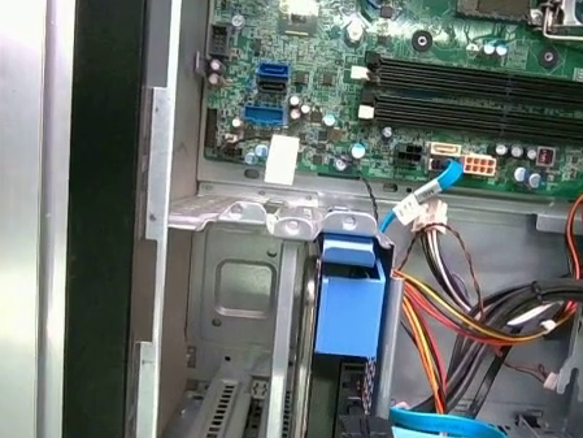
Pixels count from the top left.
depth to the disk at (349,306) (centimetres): 16.7
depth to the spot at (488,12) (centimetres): 28.9
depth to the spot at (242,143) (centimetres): 30.2
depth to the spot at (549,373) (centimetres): 32.0
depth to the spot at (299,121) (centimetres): 29.8
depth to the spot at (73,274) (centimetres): 15.2
